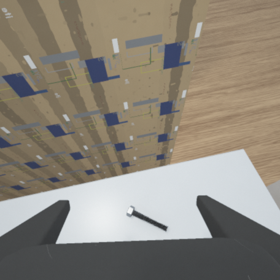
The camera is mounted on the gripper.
> What's the approach-axis offset to the bolt from the fingertips?
0.077 m
> Across and up/down, how far is the bolt from where the TCP is pointing?
0.016 m to the right and 0.082 m down
